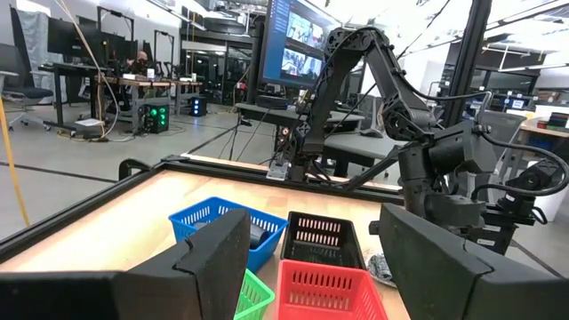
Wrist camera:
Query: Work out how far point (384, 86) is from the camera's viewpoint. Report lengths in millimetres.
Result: 503 millimetres
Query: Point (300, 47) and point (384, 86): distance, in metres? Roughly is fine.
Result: 0.96 metres
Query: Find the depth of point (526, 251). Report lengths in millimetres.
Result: 2423 millimetres
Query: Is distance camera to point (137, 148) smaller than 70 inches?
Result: no
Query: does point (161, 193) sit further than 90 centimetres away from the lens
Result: no
